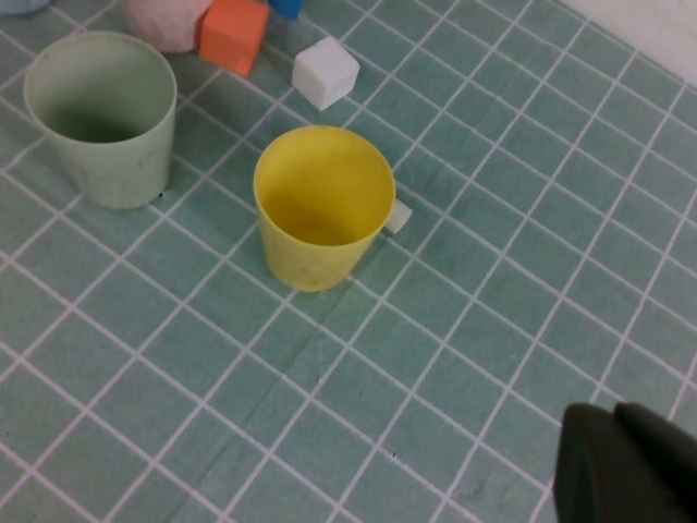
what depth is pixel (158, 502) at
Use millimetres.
359 mm

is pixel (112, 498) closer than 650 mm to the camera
yes

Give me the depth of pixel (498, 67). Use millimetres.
547 mm

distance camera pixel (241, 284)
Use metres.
0.420 m

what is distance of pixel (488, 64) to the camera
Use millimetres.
545 mm

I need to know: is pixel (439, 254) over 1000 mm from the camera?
no

